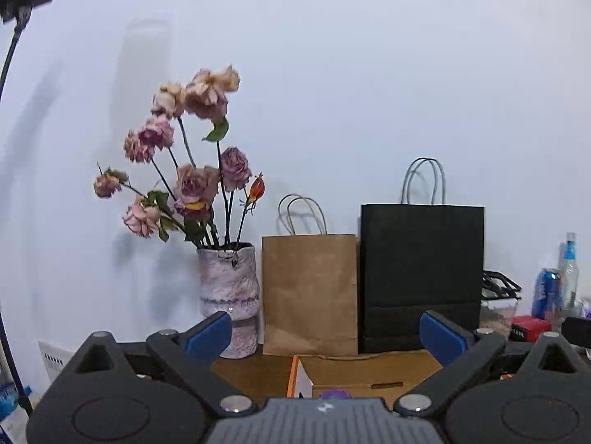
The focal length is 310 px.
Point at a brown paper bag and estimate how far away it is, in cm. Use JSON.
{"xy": [308, 273], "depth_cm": 63.9}
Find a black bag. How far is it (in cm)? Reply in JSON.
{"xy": [420, 254], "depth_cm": 58.3}
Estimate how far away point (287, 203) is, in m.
0.687
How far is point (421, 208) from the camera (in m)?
0.580
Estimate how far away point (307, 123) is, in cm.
67.1
